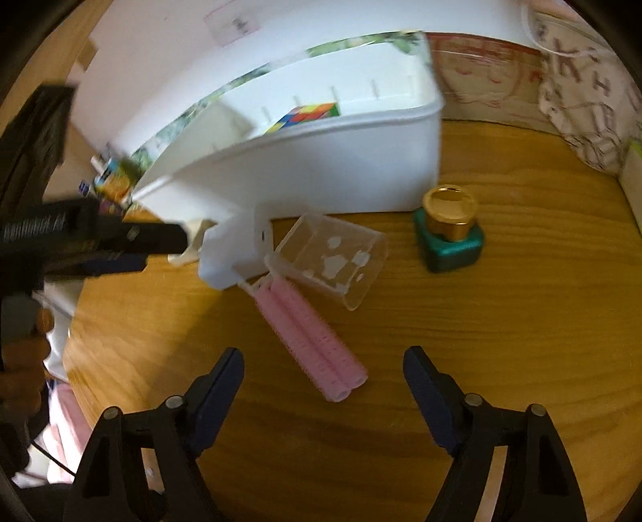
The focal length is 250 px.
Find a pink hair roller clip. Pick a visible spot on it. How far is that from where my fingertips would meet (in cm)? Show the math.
Where the fingertips would meet: at (327, 352), depth ≈ 12.9 cm
Pink hair roller clip: at (311, 337), depth ≈ 13.3 cm
Ahead = object depth − fingertip depth = 13.3 − 12.9 = 0.4 cm
Right of the fingertips ≈ -0.9 cm
Down from the fingertips ≈ -0.8 cm
Straight-line distance = √(ahead² + right² + down²) = √(0.4² + (-0.9)² + (-0.8)²) = 1.3 cm
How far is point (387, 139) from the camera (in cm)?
11.3
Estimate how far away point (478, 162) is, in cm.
17.4
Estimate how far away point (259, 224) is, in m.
0.190
